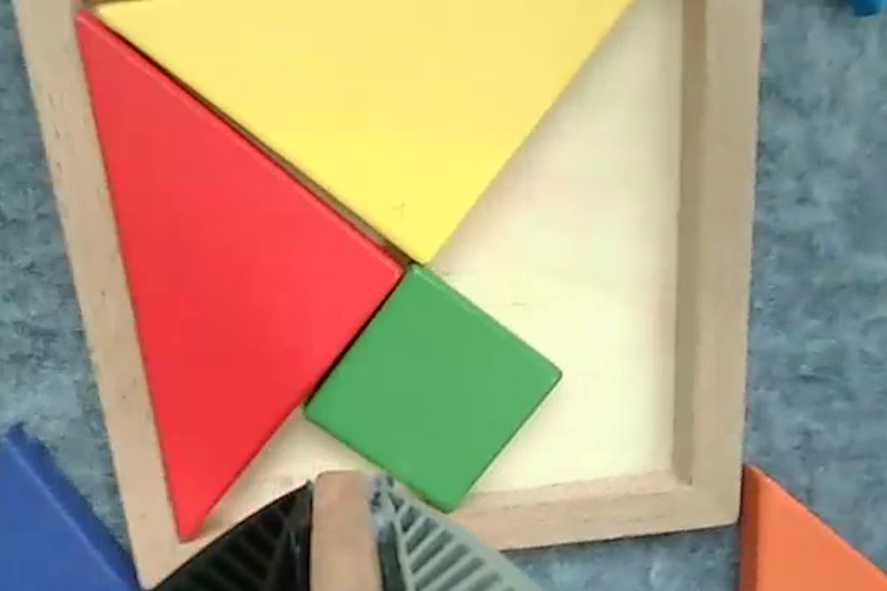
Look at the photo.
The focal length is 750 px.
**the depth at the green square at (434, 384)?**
141 millimeters

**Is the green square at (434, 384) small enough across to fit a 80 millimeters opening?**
yes

